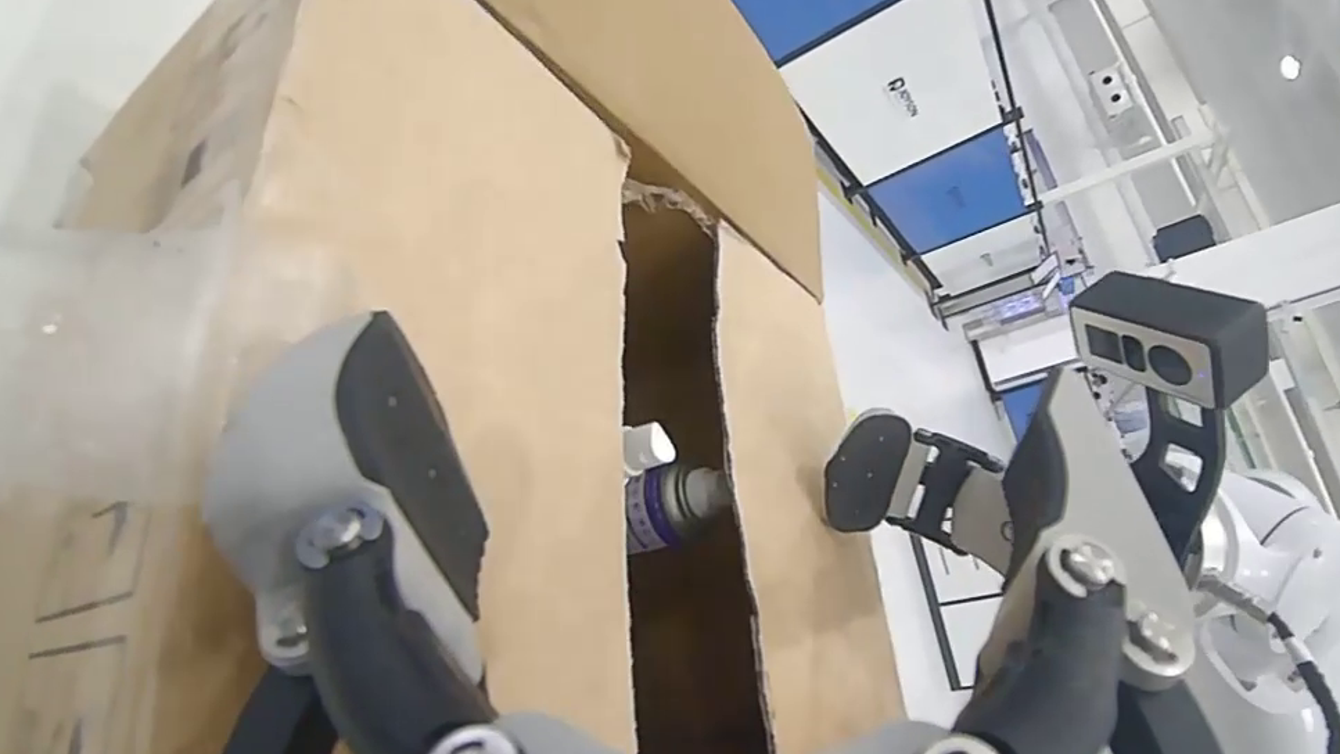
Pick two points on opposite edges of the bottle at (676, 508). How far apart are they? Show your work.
Physical size ≈ 3.7 cm
Edge pixels: (667, 465), (683, 542)
Size in pixels = √((683 − 667)² + (542 − 465)²) = 79 px
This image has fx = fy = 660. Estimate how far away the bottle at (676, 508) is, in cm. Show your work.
Depth = focal length × physical size / size in pixels = 660 × 3.7 / 79 = 30.9 cm
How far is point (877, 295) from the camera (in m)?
4.07
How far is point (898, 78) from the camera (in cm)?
326.2
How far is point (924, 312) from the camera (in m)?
5.16
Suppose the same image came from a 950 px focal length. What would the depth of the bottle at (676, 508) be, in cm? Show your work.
Depth = focal length × physical size / size in pixels = 950 × 3.7 / 79 = 44.5 cm
